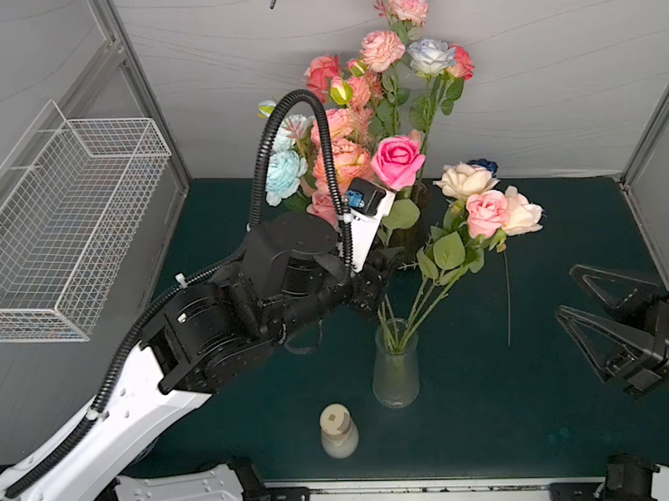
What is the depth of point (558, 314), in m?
0.43
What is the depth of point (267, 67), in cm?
103.7
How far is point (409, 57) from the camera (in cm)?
78.5
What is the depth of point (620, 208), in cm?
121.2
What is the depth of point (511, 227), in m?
0.62
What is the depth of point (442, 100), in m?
0.92
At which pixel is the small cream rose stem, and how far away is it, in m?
(458, 181), 0.652 m
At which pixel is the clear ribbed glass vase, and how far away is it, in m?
(395, 383), 0.880 m
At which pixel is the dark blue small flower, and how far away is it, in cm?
(481, 161), 122.9 cm
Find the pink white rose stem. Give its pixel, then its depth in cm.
(487, 209), 59.1 cm
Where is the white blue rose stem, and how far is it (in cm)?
(428, 57), 77.3 cm
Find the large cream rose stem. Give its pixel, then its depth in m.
(523, 217), 0.616 m
